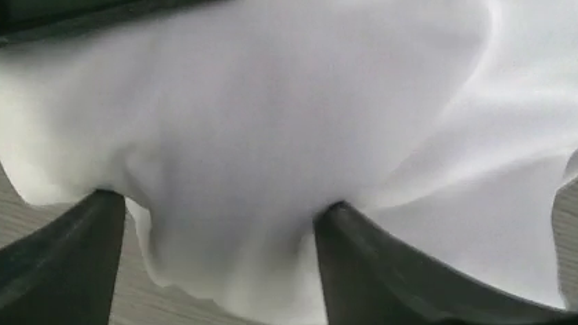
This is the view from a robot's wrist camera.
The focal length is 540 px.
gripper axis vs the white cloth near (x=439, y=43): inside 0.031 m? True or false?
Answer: false
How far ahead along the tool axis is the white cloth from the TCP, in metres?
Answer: 0.037 m
